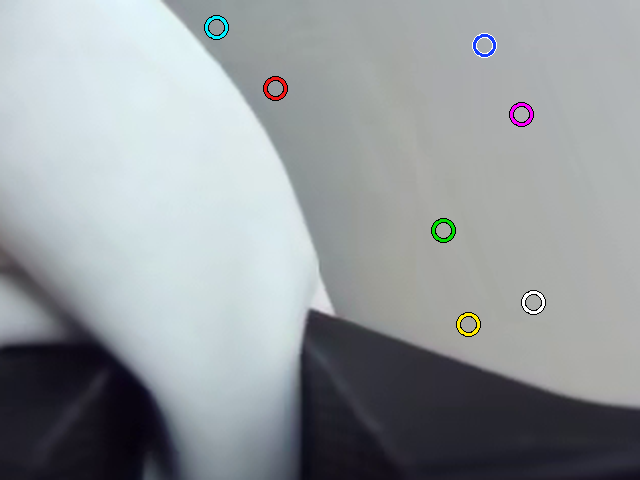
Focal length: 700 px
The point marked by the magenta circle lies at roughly 0.377 m from the camera.
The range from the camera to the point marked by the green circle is 0.415 m.
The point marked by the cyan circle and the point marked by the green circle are 0.187 m apart.
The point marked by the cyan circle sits 0.414 m from the camera.
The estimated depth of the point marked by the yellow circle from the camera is 0.432 m.
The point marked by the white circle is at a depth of 0.413 m.
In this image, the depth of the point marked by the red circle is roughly 0.416 m.
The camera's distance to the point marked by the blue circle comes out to 0.369 m.
